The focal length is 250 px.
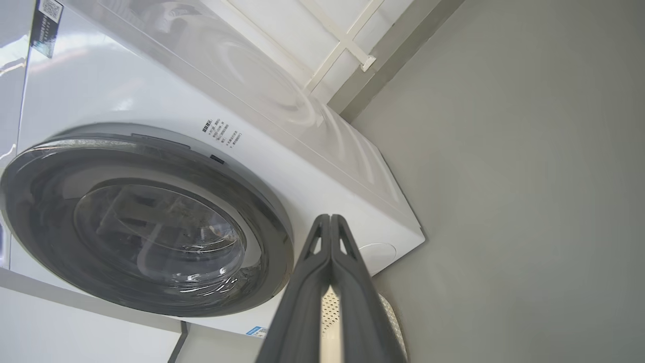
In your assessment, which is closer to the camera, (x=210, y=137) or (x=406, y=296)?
(x=210, y=137)

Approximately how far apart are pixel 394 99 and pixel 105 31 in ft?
2.80

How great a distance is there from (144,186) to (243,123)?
17.6 cm

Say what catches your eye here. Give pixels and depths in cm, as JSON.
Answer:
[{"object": "washing machine", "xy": [323, 166], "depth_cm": 39.7}]

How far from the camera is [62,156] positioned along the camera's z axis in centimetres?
28.8

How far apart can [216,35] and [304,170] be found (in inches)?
12.87

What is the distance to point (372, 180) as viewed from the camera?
0.53 meters

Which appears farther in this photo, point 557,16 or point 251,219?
point 557,16

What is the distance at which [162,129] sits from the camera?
0.32 m

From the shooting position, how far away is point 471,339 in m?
0.37

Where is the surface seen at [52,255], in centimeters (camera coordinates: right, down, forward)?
(-48.4, 13.0, 41.1)

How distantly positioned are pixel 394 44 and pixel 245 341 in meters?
1.29

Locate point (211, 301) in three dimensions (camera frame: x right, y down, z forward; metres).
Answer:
(-0.242, 0.258, 0.525)

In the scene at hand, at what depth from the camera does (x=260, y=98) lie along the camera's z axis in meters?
0.41

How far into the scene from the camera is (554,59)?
48.0 cm

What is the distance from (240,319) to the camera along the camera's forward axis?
2.109 feet

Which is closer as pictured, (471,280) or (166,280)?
(471,280)

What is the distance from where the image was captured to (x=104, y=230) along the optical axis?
445 millimetres
